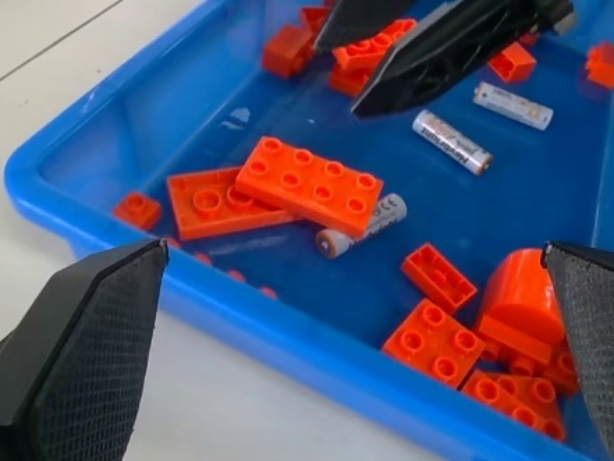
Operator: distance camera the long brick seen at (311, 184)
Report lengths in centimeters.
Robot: ~23.3 cm
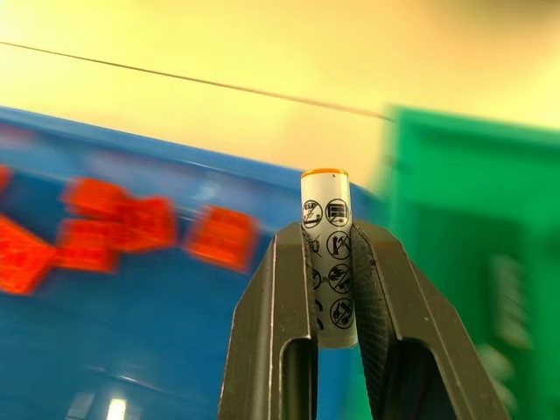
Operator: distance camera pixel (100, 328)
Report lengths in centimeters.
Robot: ~20.2 cm
